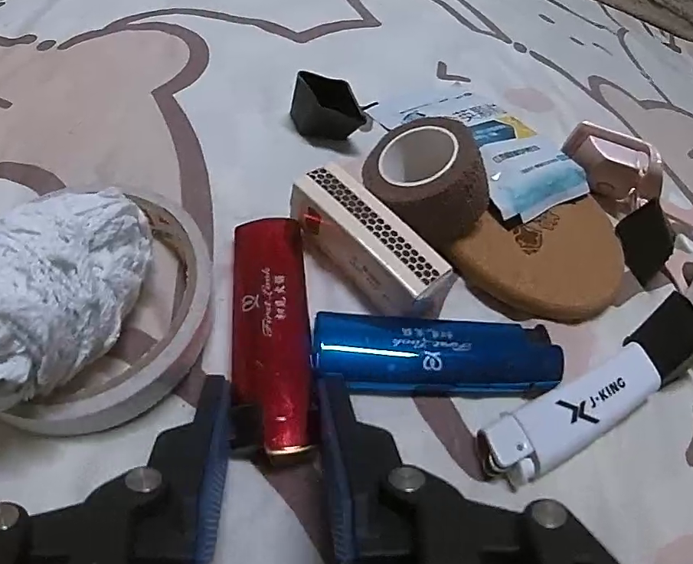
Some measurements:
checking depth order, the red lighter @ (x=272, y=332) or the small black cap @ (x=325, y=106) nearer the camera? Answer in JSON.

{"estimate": "red lighter"}

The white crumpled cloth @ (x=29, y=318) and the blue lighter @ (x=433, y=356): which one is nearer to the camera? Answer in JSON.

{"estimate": "white crumpled cloth"}

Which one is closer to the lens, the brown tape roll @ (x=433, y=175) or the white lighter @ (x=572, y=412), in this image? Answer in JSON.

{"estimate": "white lighter"}

